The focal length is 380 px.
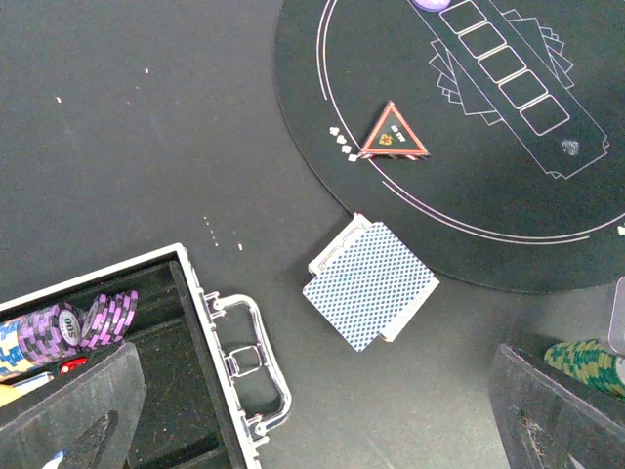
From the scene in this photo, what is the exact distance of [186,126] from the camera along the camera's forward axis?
0.361 m

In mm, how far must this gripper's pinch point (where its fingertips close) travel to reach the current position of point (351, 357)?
230

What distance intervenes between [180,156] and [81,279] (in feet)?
0.446

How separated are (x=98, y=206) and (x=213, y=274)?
0.120 meters

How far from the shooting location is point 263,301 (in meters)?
0.322

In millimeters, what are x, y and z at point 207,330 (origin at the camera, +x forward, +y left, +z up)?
(280, 78, -68)

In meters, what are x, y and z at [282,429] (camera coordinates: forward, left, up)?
(0.296, 0.024, -0.149)

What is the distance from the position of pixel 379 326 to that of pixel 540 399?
21.5cm

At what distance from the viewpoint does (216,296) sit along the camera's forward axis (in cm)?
29.5

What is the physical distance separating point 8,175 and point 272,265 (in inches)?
9.79

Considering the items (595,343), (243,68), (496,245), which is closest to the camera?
(595,343)

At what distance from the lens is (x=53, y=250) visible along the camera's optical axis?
321 millimetres

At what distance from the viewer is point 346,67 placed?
1.283 ft

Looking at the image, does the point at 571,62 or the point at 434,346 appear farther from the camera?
the point at 571,62

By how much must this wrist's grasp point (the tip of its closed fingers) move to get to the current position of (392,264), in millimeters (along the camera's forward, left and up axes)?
(205, -61, 12)

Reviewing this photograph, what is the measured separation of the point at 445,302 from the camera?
0.333 meters

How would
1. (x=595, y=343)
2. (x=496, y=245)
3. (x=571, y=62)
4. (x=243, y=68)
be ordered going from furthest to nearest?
(x=571, y=62), (x=243, y=68), (x=496, y=245), (x=595, y=343)

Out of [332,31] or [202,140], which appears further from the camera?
[332,31]

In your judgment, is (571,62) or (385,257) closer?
(385,257)

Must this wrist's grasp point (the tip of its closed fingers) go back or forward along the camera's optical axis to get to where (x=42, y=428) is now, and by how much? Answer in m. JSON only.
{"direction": "back", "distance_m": 0.034}

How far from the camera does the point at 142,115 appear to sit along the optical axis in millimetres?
361

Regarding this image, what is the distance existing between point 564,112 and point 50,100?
0.512m

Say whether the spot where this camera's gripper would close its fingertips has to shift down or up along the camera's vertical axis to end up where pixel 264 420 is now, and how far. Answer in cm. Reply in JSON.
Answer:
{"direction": "down", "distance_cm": 10.0}

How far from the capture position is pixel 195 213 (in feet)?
1.111

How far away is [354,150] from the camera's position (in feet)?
1.197

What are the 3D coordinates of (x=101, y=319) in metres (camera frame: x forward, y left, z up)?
(0.271, 0.152, -0.058)

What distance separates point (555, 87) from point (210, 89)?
0.359m
